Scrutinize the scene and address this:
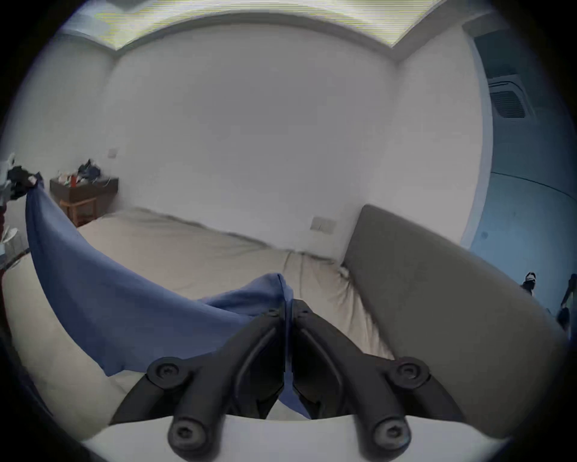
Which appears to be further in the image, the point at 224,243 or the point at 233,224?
the point at 233,224

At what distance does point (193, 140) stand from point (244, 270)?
1026 millimetres

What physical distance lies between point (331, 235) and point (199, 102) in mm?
1477

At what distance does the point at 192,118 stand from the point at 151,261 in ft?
3.478

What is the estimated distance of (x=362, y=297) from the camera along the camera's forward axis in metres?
0.882

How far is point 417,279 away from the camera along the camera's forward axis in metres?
0.526

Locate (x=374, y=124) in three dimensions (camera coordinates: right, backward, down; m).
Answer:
(0.647, -1.019, -0.801)

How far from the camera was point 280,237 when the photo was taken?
129.6 centimetres

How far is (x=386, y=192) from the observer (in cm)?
107.2

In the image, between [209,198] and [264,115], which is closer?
[264,115]

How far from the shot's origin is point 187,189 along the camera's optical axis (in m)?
1.165

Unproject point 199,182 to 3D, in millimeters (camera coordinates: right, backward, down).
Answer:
(-670, -1150, -372)

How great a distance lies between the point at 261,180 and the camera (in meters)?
1.161

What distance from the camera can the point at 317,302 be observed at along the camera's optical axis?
796 millimetres

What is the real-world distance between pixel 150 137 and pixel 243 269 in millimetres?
1378

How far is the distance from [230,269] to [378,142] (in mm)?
1333

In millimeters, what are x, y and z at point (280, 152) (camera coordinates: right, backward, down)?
(-53, -1101, -545)

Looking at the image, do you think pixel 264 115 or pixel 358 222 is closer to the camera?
pixel 264 115

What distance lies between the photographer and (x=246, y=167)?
44.56 inches

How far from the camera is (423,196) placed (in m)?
0.924

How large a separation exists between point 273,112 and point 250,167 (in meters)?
0.427
